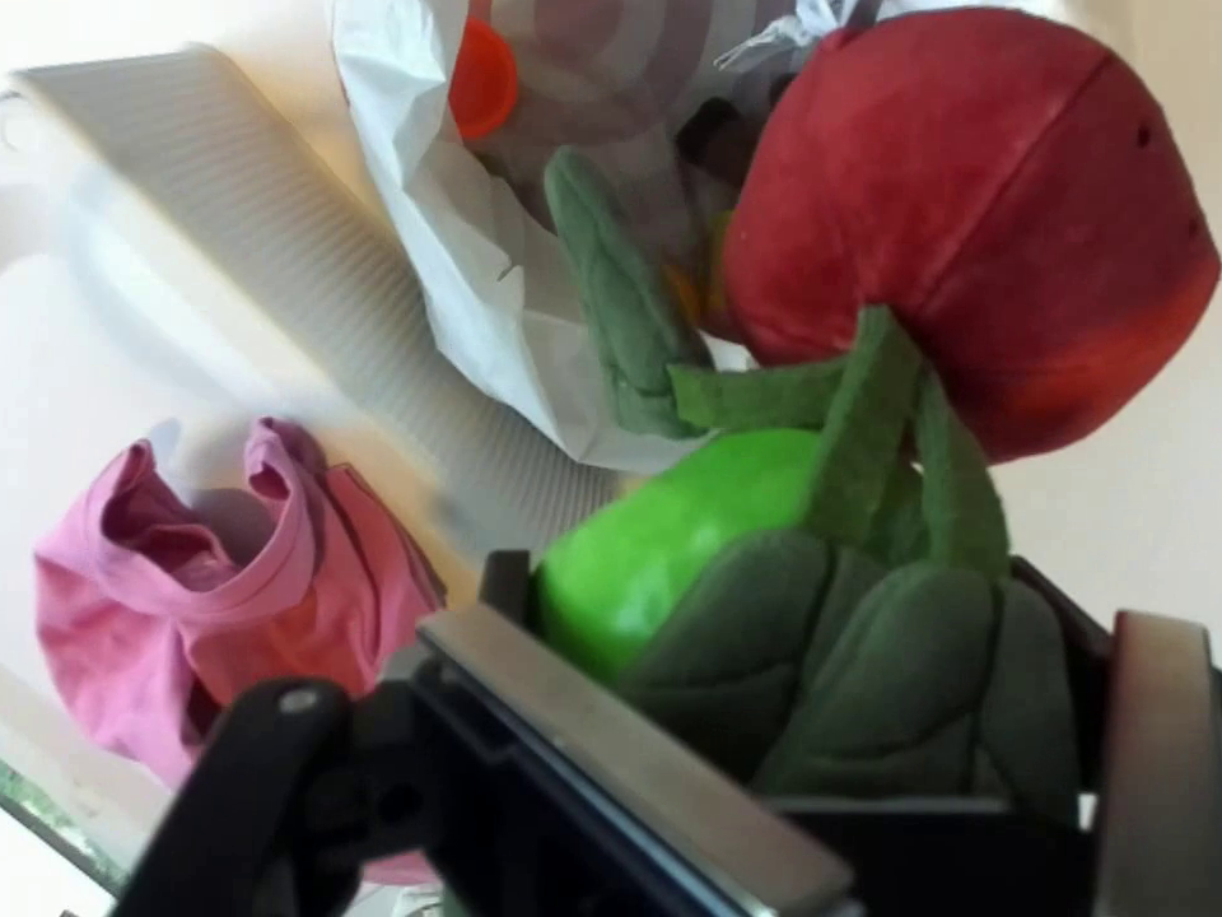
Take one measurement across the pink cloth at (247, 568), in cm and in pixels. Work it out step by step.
Physical span ~ 15.4 cm
Endpoints: (49, 667), (383, 502)
Span in the image = sqrt((383 - 49)**2 + (667 - 502)**2) = 373 px
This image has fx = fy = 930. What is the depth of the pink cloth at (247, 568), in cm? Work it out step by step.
Depth = focal length * physical span / span in the image = 930 * 15.4 / 373 = 38.4 cm
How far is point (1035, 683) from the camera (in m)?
0.11
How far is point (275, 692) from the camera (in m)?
0.10
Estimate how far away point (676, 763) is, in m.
0.09
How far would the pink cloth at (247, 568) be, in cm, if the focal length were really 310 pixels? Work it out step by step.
Depth = focal length * physical span / span in the image = 310 * 15.4 / 373 = 12.8 cm
